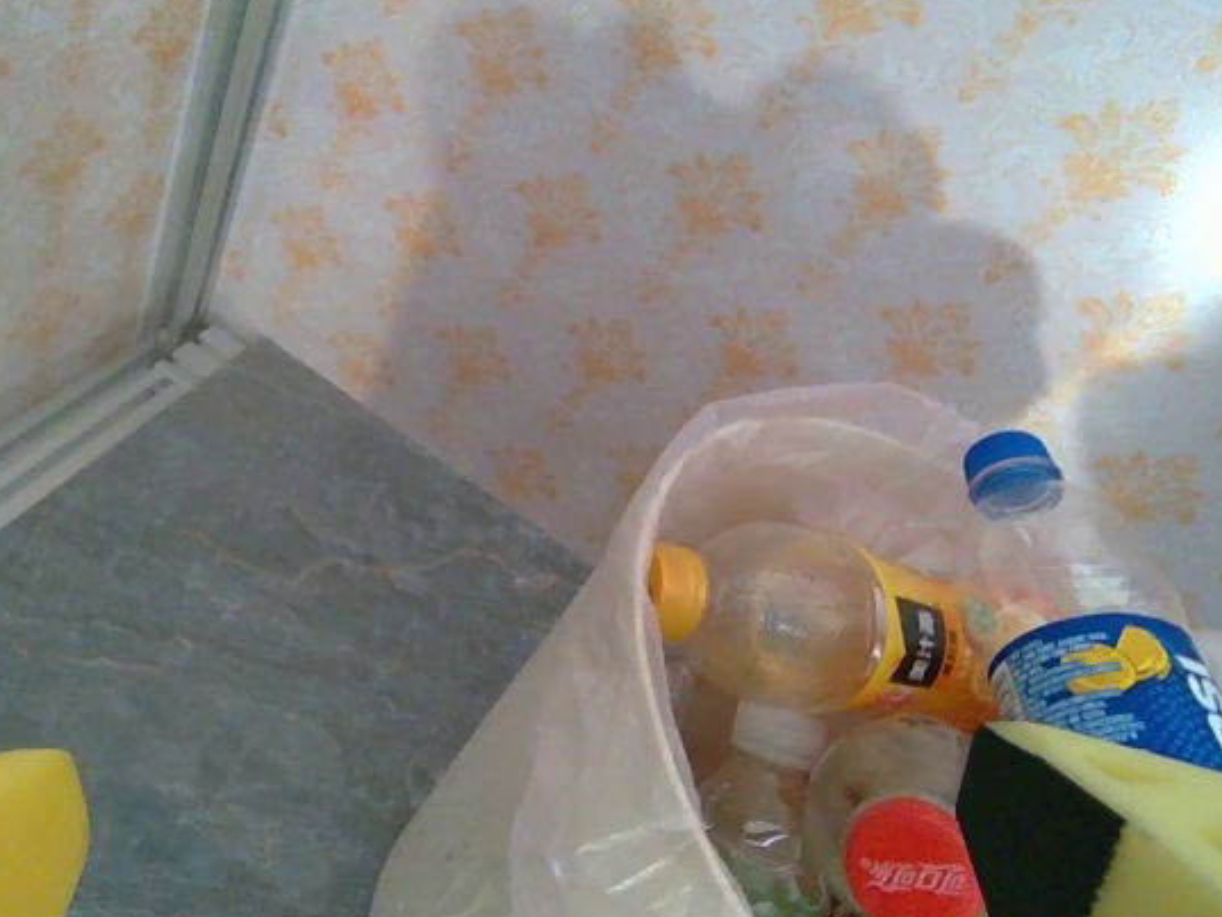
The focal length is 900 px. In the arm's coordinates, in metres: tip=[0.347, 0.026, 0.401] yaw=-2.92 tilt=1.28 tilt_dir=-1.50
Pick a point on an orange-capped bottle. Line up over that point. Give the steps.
Orange-capped bottle: pixel (827, 622)
Spot straight below the gripper: below the picture
Error right in the picture ~ 0.162 m
Error up in the picture ~ 0.127 m
Picture right, in the arm's axes = (cos(yaw), sin(yaw)) = (cos(-2.92), sin(-2.92)) = (-0.976, -0.220)
Picture up, in the arm's axes = (-sin(yaw), cos(yaw)) = (0.220, -0.976)
Move = error right * picture right + error up * picture up = 0.162 * (-0.976, -0.220) + 0.127 * (0.220, -0.976) = (-0.130, -0.160) m
Target = tip + move = (0.347, 0.026) + (-0.130, -0.160) = (0.217, -0.134) m
Distance to move = sqrt((-0.130)**2 + (-0.160)**2) = 0.206 m
Lined up before moving (within 0.02 m)? 0.206 >= 0.02, so no
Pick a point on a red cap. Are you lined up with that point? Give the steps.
Red cap: pixel (906, 872)
Spot straight below the gripper: below the picture
Error right in the picture ~ 0.131 m
Error up in the picture ~ 0.033 m
Picture right, in the arm's axes = (cos(yaw), sin(yaw)) = (cos(-2.92), sin(-2.92)) = (-0.976, -0.220)
Picture up, in the arm's axes = (-sin(yaw), cos(yaw)) = (0.220, -0.976)
Move = error right * picture right + error up * picture up = 0.131 * (-0.976, -0.220) + 0.033 * (0.220, -0.976) = (-0.121, -0.061) m
Target = tip + move = (0.347, 0.026) + (-0.121, -0.061) = (0.226, -0.035) m
Distance to move = sqrt((-0.121)**2 + (-0.061)**2) = 0.136 m
Lined up (within 0.02 m)? 0.136 >= 0.02, so no
